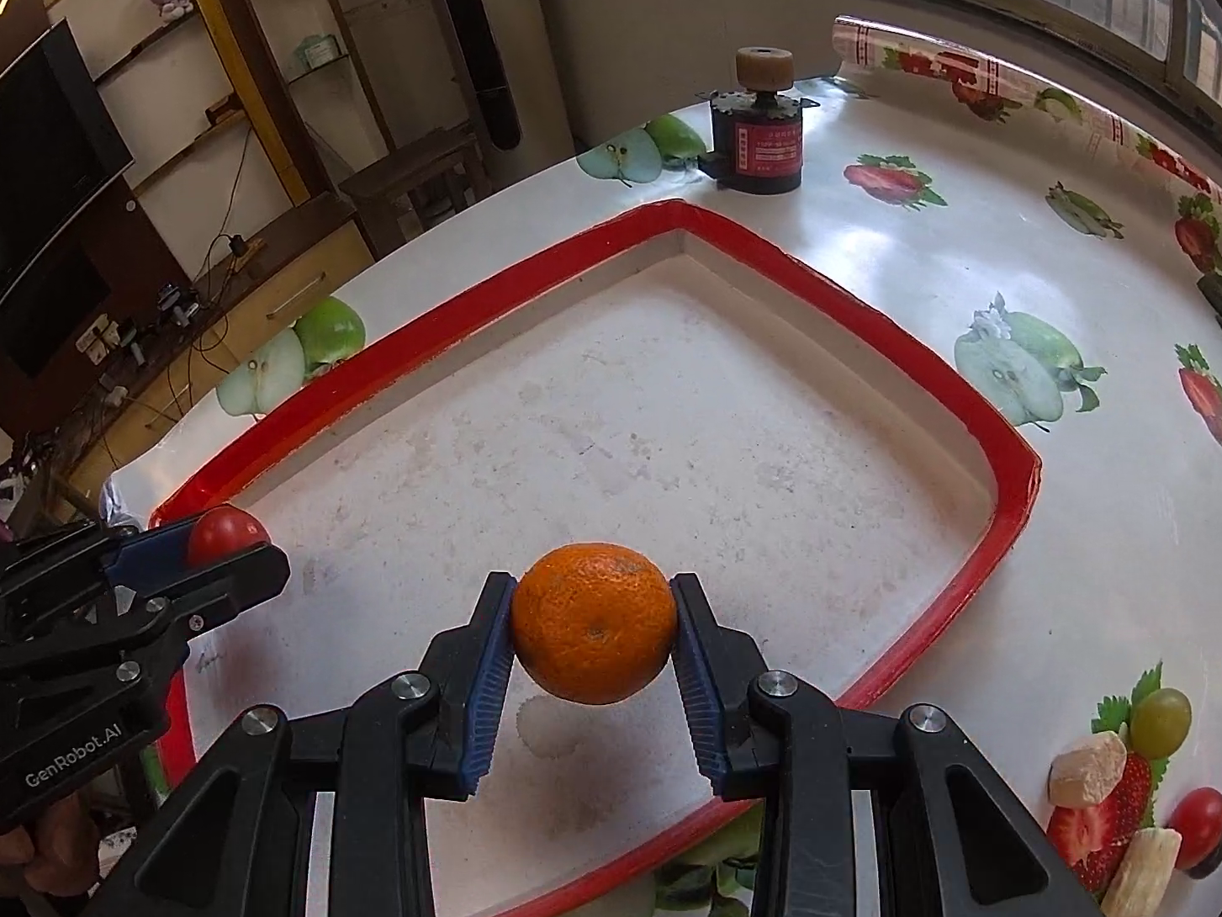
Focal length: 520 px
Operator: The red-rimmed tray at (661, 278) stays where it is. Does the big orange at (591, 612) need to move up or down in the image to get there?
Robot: up
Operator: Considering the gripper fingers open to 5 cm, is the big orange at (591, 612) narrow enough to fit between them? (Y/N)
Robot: Y.
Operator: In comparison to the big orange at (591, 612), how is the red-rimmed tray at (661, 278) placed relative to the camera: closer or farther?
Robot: farther
